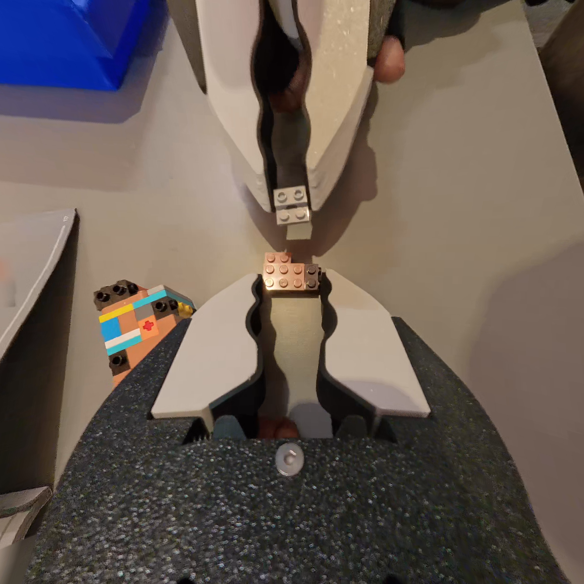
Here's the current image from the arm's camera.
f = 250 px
Input: How far are the surface at column 378, row 151 and the surface at column 40, row 139 from each other? No need to be exact.
Output: 10 in
Input: Please report the distance between the lens and the surface at column 332, row 436. No need to be exact.
Output: 5 in
Input: Now find how far the surface at column 332, row 130 is from the surface at column 150, row 333. No need to be exact.
Output: 5 in
Input: Estimate, in the real 3D scene, the distance from the surface at column 467, row 13 to the surface at column 312, row 283. No need to be exact.
Output: 11 in
